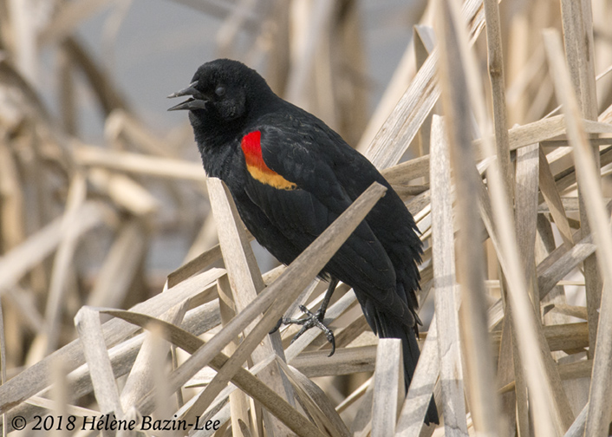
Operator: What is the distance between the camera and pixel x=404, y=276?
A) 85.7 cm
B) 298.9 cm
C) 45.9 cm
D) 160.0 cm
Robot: C
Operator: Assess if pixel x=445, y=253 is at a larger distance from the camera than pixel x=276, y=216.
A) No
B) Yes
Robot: A
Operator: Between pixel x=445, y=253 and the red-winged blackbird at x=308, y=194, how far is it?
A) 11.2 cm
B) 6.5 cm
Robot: A
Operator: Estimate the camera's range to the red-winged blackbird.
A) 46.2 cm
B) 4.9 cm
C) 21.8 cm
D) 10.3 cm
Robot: A
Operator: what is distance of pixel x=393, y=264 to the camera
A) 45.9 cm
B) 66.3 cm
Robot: A
